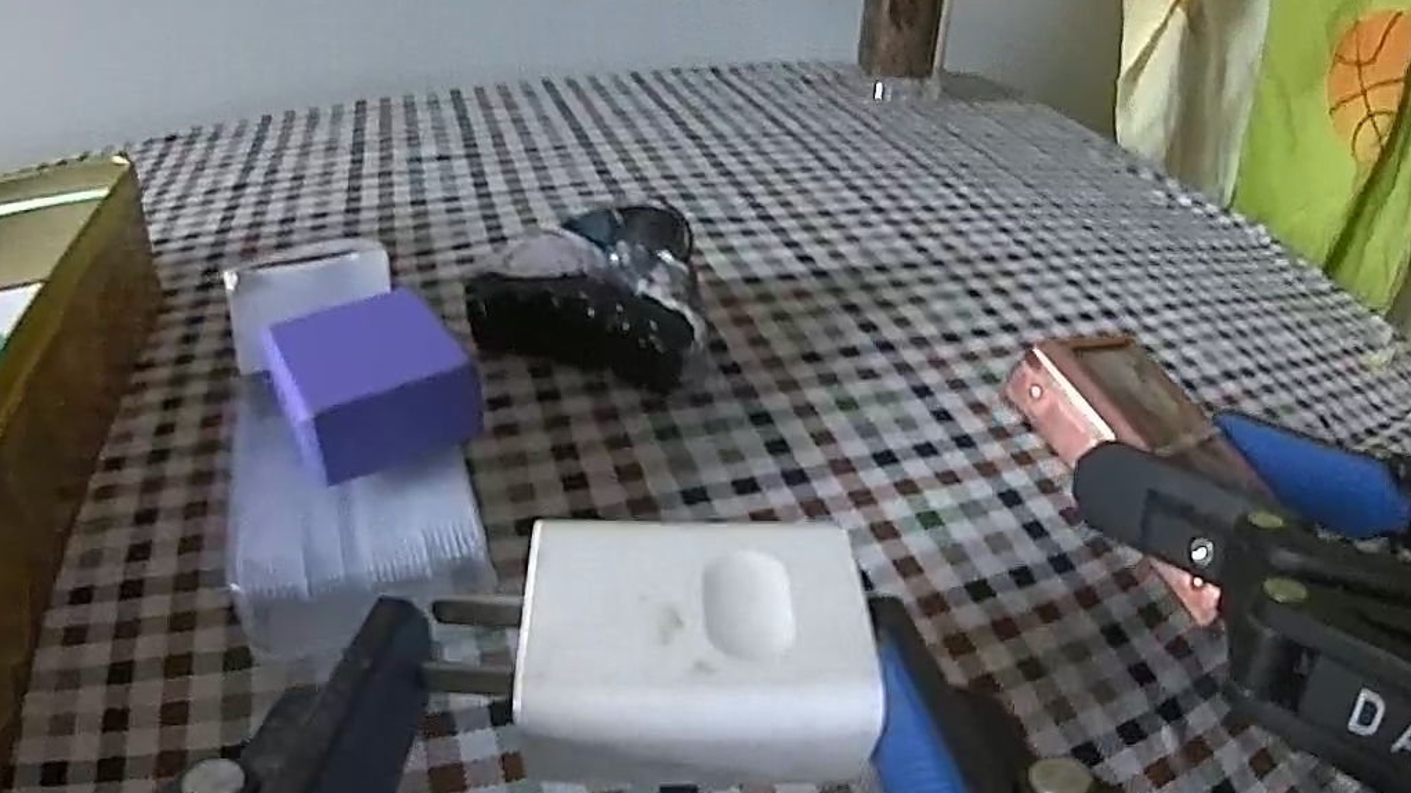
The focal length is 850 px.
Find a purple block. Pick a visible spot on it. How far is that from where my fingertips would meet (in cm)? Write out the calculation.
Where the fingertips would meet: pixel (636, 616), depth ≈ 13.1 cm
Purple block: pixel (372, 380), depth ≈ 16.0 cm
Ahead = object depth - fingertip depth = 16.0 - 13.1 = 2.9 cm
Right of the fingertips ≈ -5.1 cm
Down from the fingertips ≈ -3.8 cm
Straight-line distance = √(ahead² + right² + down²) = √(2.9² + (-5.1)² + (-3.8)²) = 7.0 cm
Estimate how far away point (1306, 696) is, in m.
0.077
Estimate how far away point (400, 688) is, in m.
0.102
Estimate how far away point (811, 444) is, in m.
0.220
